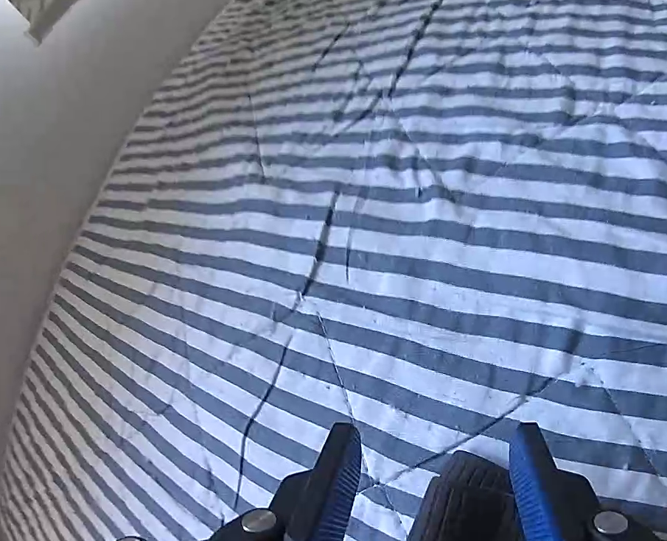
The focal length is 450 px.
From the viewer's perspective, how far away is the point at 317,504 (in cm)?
8.2

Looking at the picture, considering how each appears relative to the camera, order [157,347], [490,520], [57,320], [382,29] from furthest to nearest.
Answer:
[57,320]
[382,29]
[157,347]
[490,520]

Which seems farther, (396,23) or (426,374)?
(396,23)

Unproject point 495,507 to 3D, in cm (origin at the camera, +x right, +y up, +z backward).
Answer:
(5.1, -7.9, -13.0)

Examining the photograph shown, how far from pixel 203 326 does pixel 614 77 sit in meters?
0.30

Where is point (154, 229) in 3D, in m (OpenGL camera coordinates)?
(-0.165, 0.040, -0.394)

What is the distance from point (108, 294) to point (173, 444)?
195mm

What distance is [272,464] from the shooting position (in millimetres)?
217

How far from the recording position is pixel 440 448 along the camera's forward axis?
17.5 centimetres

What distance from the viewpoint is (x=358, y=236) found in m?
0.25

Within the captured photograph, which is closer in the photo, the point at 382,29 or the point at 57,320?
the point at 382,29

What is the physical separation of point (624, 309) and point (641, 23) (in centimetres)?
20.8

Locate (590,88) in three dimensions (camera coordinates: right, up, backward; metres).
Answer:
(0.139, 0.109, -0.214)

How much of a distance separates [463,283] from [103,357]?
1.033ft

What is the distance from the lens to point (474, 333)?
19.1 centimetres

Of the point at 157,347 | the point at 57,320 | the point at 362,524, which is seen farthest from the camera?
the point at 57,320

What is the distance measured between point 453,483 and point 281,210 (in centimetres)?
20.7

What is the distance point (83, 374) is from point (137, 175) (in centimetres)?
22.4

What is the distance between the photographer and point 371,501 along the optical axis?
18.1 cm

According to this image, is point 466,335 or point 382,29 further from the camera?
point 382,29

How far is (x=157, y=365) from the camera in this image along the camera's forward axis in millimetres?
308

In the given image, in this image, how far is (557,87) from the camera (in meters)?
0.23

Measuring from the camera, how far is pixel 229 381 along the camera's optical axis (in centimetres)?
25.8
